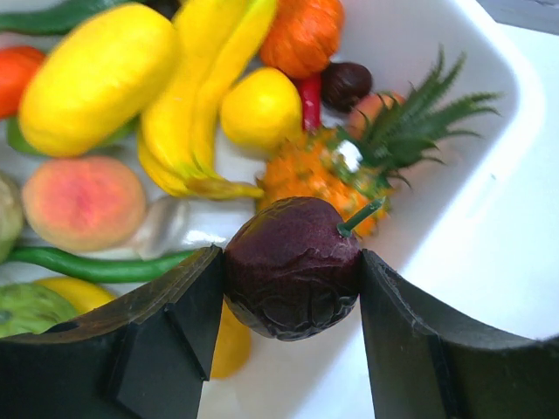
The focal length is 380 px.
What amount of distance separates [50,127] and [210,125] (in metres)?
0.12

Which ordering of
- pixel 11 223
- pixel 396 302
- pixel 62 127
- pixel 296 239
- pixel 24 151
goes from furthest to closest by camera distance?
pixel 24 151, pixel 11 223, pixel 62 127, pixel 296 239, pixel 396 302

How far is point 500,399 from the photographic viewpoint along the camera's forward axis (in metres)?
0.04

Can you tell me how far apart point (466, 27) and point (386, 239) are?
16.1cm

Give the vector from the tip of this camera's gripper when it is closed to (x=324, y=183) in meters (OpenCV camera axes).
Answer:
(0.026, -0.036, 0.110)

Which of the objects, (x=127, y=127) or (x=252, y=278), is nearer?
(x=252, y=278)

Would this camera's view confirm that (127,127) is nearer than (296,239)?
No

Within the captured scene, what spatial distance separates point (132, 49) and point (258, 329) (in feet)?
0.62

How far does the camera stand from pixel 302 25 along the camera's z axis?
293mm

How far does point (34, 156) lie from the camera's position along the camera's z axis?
1.024ft

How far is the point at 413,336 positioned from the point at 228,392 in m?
0.26

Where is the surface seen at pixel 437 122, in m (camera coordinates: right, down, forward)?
(0.111, -0.061, 0.260)

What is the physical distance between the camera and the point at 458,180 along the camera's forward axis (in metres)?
0.25

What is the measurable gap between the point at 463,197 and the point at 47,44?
29.8cm

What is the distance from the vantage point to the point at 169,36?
0.25 meters

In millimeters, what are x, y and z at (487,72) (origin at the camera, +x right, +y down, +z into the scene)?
(153, -100, 268)

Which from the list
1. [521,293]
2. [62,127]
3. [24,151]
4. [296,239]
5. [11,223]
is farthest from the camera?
[521,293]

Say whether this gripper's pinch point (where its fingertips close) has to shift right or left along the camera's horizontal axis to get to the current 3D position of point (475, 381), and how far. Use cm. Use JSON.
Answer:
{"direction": "right", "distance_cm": 2.1}

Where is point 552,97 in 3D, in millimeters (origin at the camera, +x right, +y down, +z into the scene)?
(338, -139, 446)

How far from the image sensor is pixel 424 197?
0.27 meters

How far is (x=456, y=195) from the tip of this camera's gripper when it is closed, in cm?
14.3

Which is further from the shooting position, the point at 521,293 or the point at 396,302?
the point at 521,293

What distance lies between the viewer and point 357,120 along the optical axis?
1.065ft

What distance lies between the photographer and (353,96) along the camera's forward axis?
0.34 m

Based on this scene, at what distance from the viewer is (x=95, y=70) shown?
229 mm

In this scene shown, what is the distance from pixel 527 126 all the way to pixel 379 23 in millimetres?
144

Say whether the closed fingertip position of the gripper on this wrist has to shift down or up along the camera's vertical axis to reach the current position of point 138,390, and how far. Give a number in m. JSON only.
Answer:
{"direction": "down", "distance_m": 0.017}
